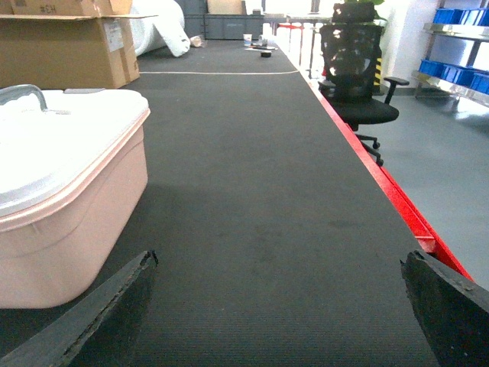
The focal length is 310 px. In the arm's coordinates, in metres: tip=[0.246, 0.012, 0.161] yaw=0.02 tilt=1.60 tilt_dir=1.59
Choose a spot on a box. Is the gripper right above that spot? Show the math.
Box: pixel (72, 222)
Where the gripper would land: below the picture
Error right in the picture ≈ -0.179 m
Error up in the picture ≈ 0.159 m
Picture right, in the arm's axes = (cos(yaw), sin(yaw)) = (cos(0.02), sin(0.02)) = (1.000, 0.020)
Picture up, in the arm's axes = (-sin(yaw), cos(yaw)) = (-0.020, 1.000)
Move = error right · picture right + error up · picture up = -0.179 · (1.000, 0.020) + 0.159 · (-0.020, 1.000) = (-0.182, 0.155) m
Goal = tip + move = (0.246, 0.012) + (-0.182, 0.155) = (0.064, 0.167) m
Length of the move = √((-0.182)² + 0.155²) = 0.239 m
Lined up (within 0.02 m)? 0.239 ≥ 0.02, so no
